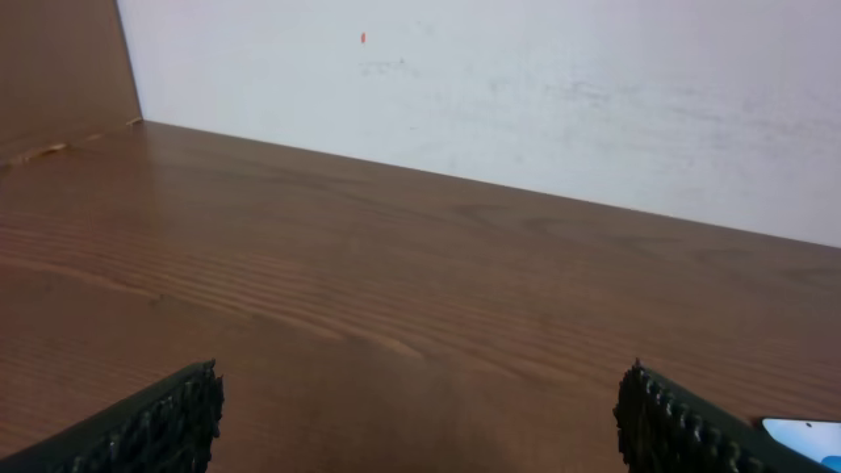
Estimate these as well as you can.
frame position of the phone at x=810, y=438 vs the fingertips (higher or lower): lower
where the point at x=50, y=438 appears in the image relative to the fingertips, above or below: below
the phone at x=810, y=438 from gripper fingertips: 34.3 cm
